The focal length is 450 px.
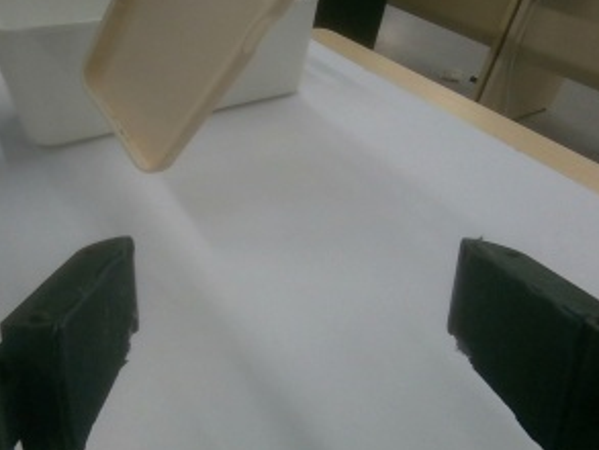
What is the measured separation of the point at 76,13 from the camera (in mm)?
382

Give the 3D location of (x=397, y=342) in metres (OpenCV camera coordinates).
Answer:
(0.052, 0.064, 0.247)

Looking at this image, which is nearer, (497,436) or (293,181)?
(497,436)

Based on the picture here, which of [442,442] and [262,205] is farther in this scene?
[262,205]

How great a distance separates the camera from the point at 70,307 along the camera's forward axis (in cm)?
6.6

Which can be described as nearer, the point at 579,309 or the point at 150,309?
the point at 579,309

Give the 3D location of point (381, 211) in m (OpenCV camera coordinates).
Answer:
(0.058, -0.010, 0.331)

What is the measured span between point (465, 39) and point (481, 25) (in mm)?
837

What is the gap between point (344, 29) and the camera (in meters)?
1.350

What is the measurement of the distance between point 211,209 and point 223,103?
0.466 feet

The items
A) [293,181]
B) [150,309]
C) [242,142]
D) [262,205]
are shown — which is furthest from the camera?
[242,142]

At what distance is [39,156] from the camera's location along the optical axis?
326 mm

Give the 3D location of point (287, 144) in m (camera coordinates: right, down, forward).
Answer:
(-0.011, -0.069, 0.384)

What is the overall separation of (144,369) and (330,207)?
174mm

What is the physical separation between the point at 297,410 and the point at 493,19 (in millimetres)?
1808

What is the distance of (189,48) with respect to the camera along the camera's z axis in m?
0.217

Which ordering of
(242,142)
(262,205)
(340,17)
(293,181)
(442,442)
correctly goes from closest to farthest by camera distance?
(442,442) < (262,205) < (293,181) < (242,142) < (340,17)

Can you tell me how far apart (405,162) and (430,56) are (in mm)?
2344

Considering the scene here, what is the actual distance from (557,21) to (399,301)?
64.38 inches

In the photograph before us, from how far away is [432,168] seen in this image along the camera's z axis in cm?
38.5

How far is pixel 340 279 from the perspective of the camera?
10.86 inches

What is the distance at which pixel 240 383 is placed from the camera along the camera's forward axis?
0.214 meters

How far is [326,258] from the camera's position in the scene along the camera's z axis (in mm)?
287
